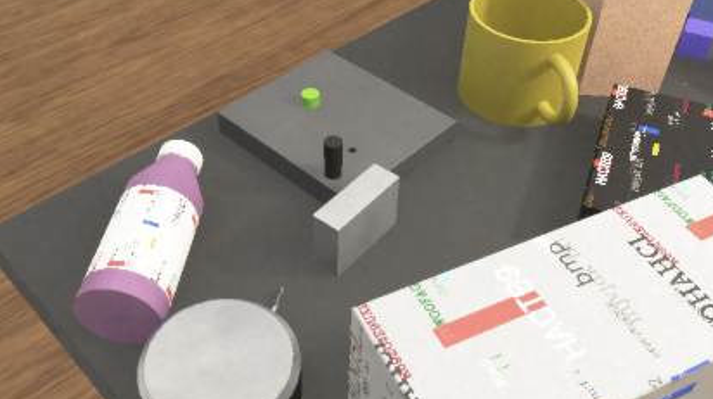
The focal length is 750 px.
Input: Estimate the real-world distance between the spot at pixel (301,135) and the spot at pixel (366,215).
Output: 10.5 centimetres
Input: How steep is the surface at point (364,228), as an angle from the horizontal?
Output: 90°
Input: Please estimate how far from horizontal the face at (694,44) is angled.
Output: 89°
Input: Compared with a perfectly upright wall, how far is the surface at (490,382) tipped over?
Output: 90°
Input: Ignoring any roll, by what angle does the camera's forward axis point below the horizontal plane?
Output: 45°
